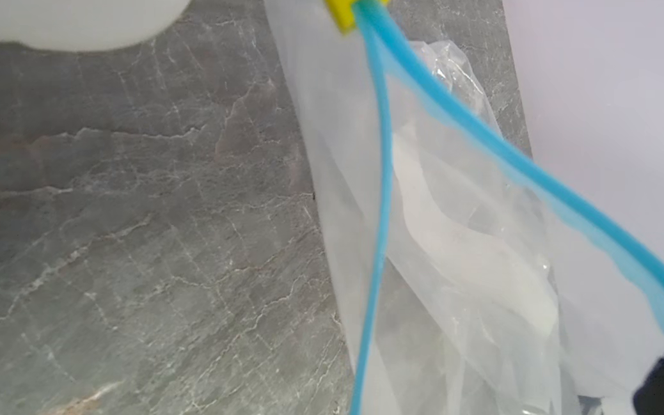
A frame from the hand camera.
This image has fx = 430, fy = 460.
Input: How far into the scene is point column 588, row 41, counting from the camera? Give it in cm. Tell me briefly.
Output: About 51.6 centimetres from the camera.
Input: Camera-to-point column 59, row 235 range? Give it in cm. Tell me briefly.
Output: Maybe 17.8 centimetres.
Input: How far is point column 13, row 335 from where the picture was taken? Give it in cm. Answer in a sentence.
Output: The depth is 16.3 centimetres.
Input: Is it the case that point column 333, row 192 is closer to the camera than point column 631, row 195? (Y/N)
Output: Y.
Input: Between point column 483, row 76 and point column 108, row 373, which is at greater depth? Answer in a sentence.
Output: It's point column 483, row 76.
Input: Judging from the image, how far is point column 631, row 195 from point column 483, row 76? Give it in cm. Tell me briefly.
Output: Somewhere around 23.5 centimetres.
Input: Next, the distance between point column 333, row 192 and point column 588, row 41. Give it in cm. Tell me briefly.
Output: Just about 42.4 centimetres.
